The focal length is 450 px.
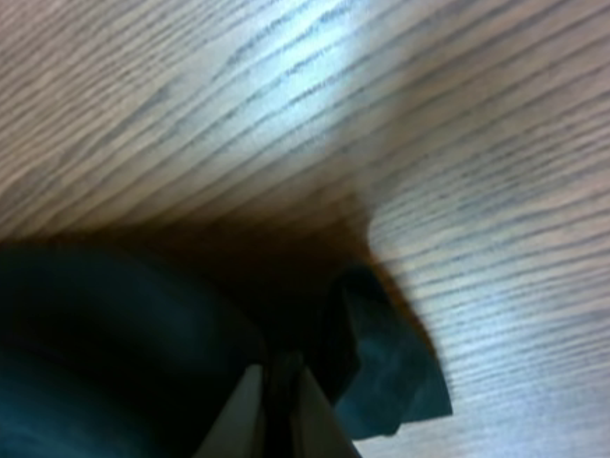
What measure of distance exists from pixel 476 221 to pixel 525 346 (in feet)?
0.250

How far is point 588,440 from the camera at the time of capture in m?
0.258

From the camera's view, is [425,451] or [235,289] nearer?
[235,289]

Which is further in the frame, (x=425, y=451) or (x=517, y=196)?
(x=425, y=451)

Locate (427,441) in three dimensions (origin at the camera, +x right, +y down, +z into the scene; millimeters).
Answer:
(73, 127, 276)

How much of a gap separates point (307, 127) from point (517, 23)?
0.093 meters

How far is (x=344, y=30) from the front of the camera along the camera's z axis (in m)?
0.190

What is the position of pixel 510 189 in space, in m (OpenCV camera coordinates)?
(0.092, -0.018, 0.208)

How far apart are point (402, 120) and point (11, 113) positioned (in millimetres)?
198

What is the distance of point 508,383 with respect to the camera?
250 millimetres

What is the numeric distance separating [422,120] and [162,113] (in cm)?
12.1

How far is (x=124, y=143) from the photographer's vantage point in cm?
22.4

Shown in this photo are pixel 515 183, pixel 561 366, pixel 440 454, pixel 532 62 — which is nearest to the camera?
pixel 532 62

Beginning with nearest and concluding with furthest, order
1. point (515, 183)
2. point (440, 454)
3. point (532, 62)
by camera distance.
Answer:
point (532, 62), point (515, 183), point (440, 454)

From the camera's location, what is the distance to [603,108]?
19.0cm

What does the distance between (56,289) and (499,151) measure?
23.2cm

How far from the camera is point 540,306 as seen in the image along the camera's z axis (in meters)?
0.229

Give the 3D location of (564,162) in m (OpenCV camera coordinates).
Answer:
(0.111, -0.029, 0.200)

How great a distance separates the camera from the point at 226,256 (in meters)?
0.242

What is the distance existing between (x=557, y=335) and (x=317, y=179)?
14.4cm

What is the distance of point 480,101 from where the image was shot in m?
0.195

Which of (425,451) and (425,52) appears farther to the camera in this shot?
(425,451)

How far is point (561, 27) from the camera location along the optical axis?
0.591ft
